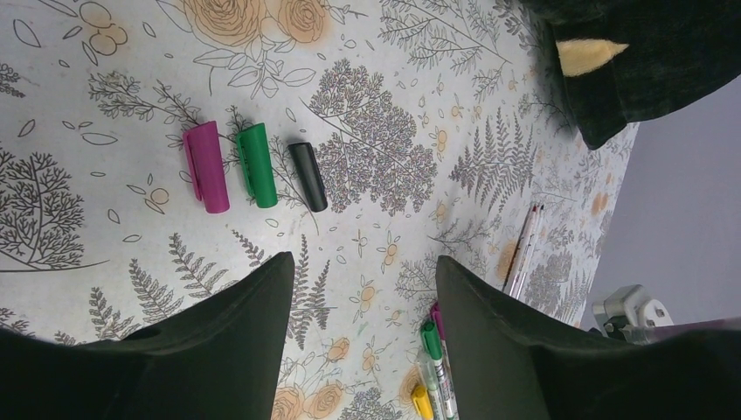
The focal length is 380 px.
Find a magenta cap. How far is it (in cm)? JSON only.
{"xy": [202, 136], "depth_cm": 16.2}
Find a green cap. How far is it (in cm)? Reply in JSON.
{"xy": [431, 336], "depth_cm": 32.7}
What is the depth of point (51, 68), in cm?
13.3
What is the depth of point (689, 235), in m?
0.64
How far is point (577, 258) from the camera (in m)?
0.59
